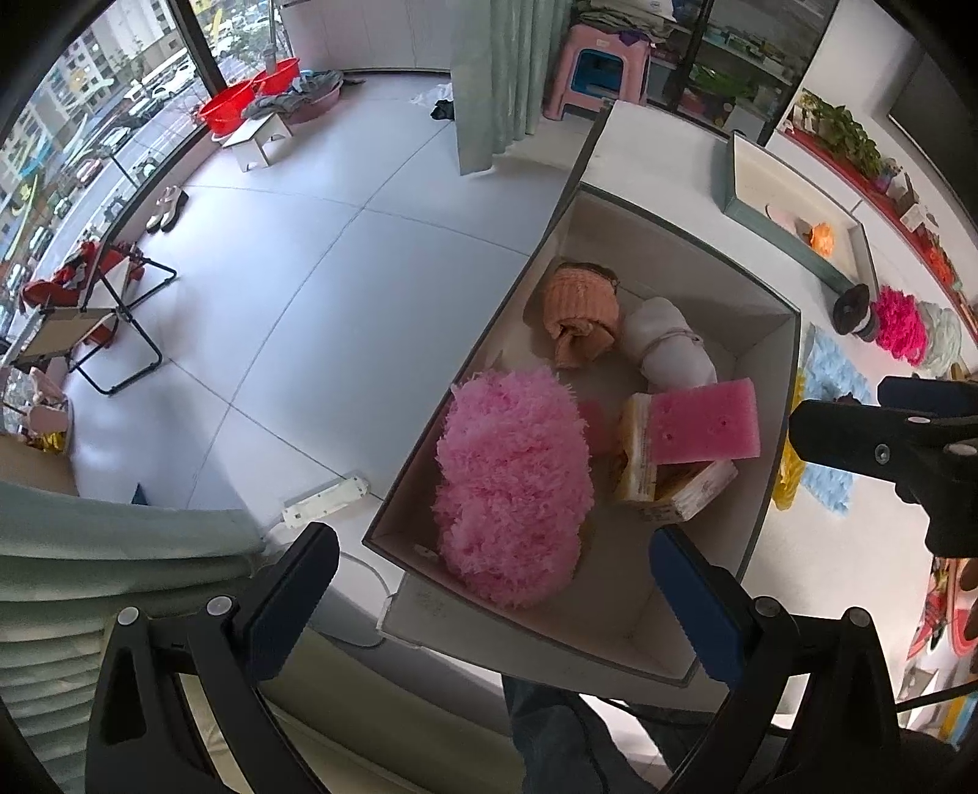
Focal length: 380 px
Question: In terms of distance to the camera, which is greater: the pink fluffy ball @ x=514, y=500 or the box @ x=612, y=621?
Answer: the box

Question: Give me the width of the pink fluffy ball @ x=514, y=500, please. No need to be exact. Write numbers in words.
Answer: eight centimetres

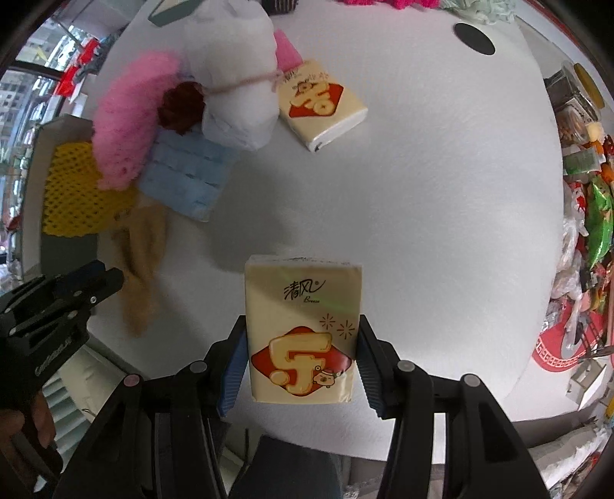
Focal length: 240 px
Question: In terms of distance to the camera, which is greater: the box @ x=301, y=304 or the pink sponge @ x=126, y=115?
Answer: the pink sponge

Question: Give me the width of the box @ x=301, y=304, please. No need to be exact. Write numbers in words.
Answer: five centimetres

